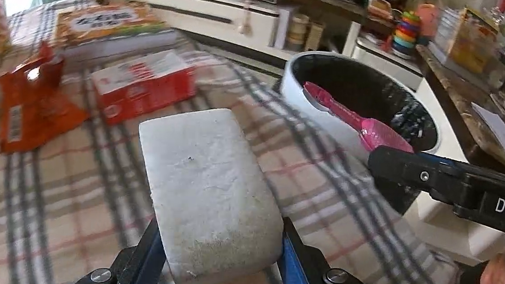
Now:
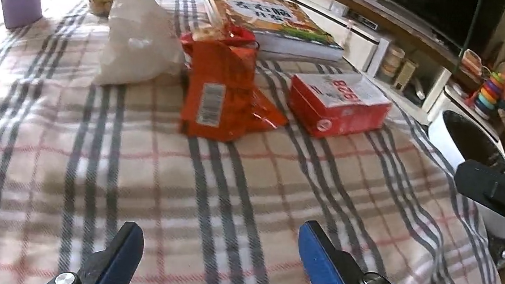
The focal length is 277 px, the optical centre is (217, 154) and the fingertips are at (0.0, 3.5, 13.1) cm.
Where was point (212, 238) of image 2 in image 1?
[13, 230]
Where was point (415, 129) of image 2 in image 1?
[251, 84]
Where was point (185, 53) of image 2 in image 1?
[0, 88]
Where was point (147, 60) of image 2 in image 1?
out of view
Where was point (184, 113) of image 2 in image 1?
[2, 136]
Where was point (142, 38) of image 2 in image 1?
out of view
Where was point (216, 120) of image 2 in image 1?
[19, 135]
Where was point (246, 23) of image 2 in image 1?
[77, 38]
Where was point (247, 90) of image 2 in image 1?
[37, 103]
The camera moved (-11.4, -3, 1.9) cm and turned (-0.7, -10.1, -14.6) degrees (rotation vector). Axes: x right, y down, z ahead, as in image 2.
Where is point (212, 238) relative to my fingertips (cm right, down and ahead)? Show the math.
Same point in image 1: (13, 230)
Lens distortion: too large to triangulate
Depth ≈ 14.6 cm
Right of the camera ≈ -0.3 cm
Down from the camera ≈ 4.6 cm
From the fingertips = (right, down, depth) − fingertips = (-0.3, 4.6, 14.6) − (0.0, 3.5, 13.1) = (-0.3, 1.1, 1.5) cm
Would the fingertips close on that exact spot? maybe
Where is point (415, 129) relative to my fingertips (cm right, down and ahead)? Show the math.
Same point in image 1: (251, 84)
Lens distortion: too large to triangulate
Depth ≈ 24.2 cm
Right of the camera ≈ 21.4 cm
Down from the camera ≈ -2.8 cm
From the fingertips = (right, down, depth) − fingertips = (21.4, -2.8, 24.2) − (0.0, 3.5, 13.1) = (21.4, -6.3, 11.1) cm
Would the fingertips close on that exact spot? no
